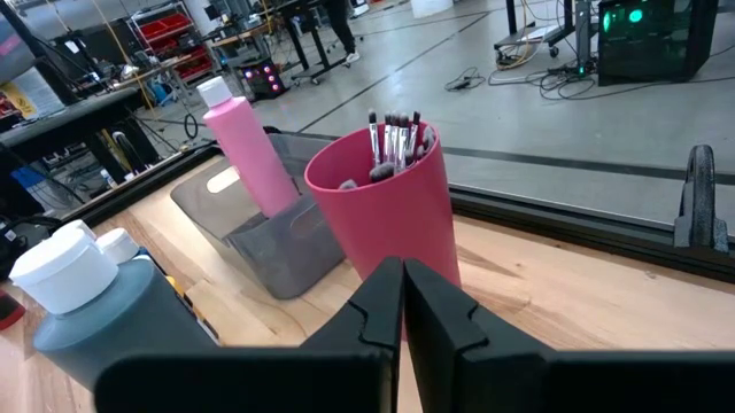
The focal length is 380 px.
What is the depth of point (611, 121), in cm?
195.3
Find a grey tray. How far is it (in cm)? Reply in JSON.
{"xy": [248, 234], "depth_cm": 28.3}
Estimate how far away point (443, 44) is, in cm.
419.5
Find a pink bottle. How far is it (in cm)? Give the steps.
Location: (249, 146)
Edge pixels: (227, 156), (264, 132)
Apparent span = sqrt((264 - 227)^2 + (156 - 132)^2) = 44 px
Actual span ≈ 4.8 cm
Depth = focal length * actual span / apparent span = 380 * 4.8 / 44 = 41.5 cm
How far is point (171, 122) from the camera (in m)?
4.741
